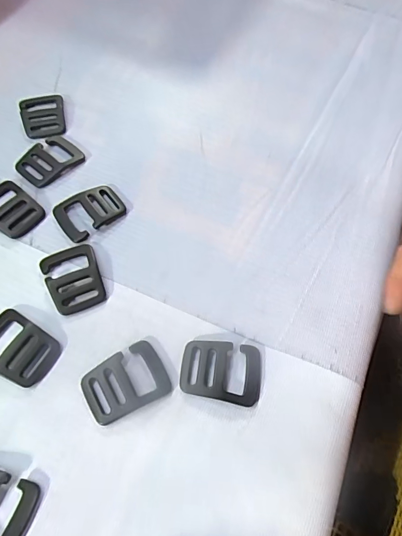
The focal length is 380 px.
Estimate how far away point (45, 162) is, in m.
0.266
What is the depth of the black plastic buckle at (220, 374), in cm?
20.9
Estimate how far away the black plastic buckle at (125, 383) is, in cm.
20.3
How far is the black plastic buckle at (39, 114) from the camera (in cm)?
28.8
